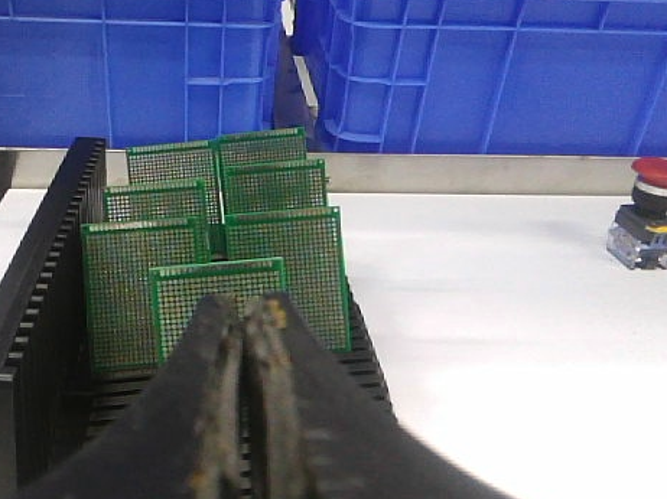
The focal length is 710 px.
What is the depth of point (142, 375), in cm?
36.4
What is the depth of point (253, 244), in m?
0.364
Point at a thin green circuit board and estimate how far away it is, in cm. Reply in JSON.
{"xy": [121, 251], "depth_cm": 36.6}
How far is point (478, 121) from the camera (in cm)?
62.1
